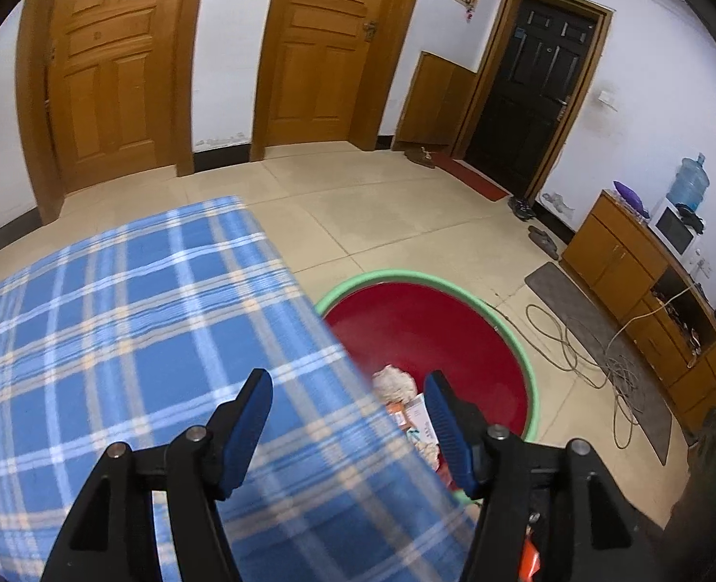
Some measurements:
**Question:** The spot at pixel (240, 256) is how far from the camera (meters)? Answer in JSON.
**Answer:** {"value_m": 0.273}

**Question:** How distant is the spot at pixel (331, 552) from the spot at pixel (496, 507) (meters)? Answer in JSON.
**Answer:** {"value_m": 0.138}

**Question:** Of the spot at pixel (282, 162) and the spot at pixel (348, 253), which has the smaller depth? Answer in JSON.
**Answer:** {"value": "spot at pixel (348, 253)"}

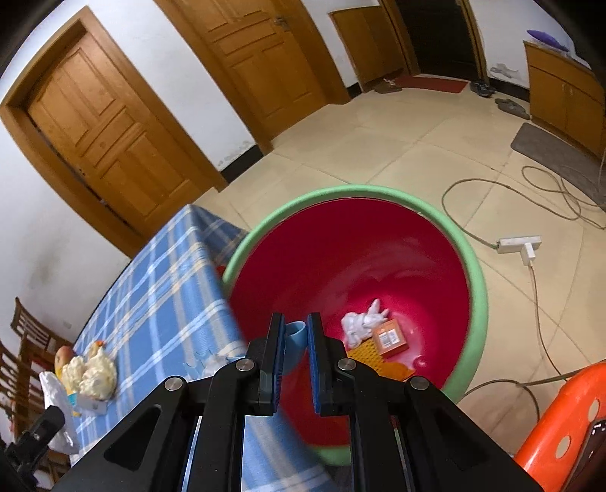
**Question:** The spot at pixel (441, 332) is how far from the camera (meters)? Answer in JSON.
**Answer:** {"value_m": 0.266}

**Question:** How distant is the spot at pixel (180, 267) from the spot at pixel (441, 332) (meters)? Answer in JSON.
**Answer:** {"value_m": 0.350}

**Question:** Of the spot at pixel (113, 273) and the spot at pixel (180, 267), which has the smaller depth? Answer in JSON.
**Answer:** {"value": "spot at pixel (180, 267)"}

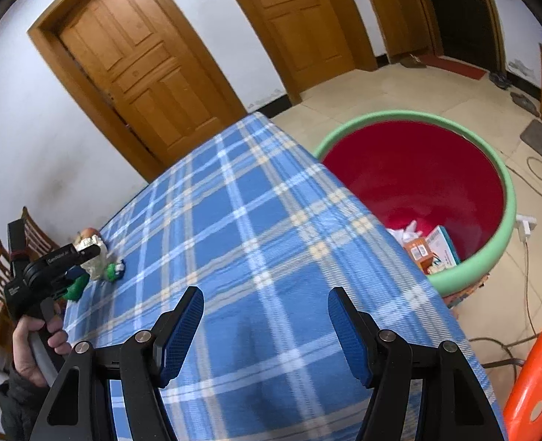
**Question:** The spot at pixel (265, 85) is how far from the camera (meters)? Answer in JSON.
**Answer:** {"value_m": 1.537}

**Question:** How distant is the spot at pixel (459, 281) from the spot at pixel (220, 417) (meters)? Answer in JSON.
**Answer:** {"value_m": 0.191}

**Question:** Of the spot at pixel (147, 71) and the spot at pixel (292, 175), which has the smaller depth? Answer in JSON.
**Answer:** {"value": "spot at pixel (292, 175)"}

